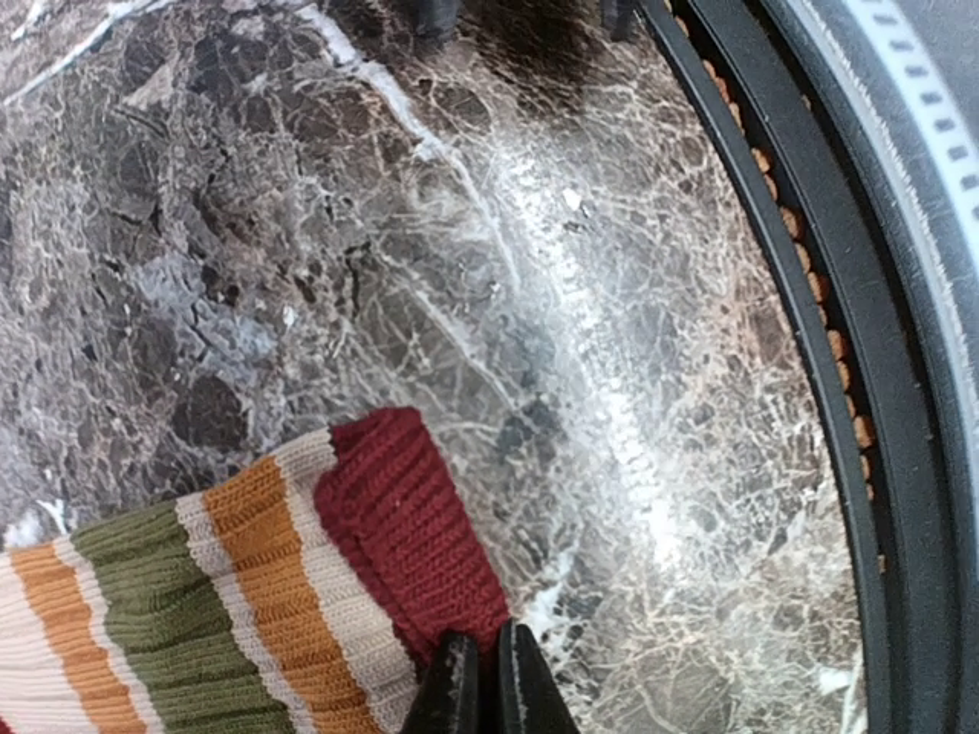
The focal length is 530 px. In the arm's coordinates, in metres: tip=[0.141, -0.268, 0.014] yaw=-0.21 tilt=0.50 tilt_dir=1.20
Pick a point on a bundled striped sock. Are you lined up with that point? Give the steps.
Bundled striped sock: pixel (205, 612)
Going straight down, the gripper lands at: (489, 647)
Offset right in the image: about -0.058 m
Offset up in the image: about 0.004 m
Image right, in the arm's axes = (cos(yaw), sin(yaw)) = (cos(-0.21), sin(-0.21)) = (0.978, -0.208)
Image up, in the arm's axes = (-sin(yaw), cos(yaw)) = (0.208, 0.978)
Move = offset right * image right + offset up * image up = -0.058 * (0.978, -0.208) + 0.004 * (0.208, 0.978) = (-0.056, 0.016) m
Goal = tip + move = (0.141, -0.268) + (-0.056, 0.016) = (0.085, -0.252) m
Distance to move = sqrt((-0.056)^2 + 0.016^2) = 0.058 m
Lined up (within 0.02 m)? 0.058 >= 0.02, so no
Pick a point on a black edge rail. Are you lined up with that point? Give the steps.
Black edge rail: pixel (773, 110)
Going straight down, the gripper lands at: (489, 647)
Offset right in the image: about 0.080 m
Offset up in the image: about 0.122 m
Image right, in the arm's axes = (cos(yaw), sin(yaw)) = (cos(-0.21), sin(-0.21)) = (0.978, -0.208)
Image up, in the arm's axes = (-sin(yaw), cos(yaw)) = (0.208, 0.978)
Move = offset right * image right + offset up * image up = 0.080 * (0.978, -0.208) + 0.122 * (0.208, 0.978) = (0.104, 0.103) m
Goal = tip + move = (0.141, -0.268) + (0.104, 0.103) = (0.245, -0.165) m
Distance to move = sqrt(0.104^2 + 0.103^2) = 0.146 m
Lined up (within 0.02 m)? 0.146 >= 0.02, so no
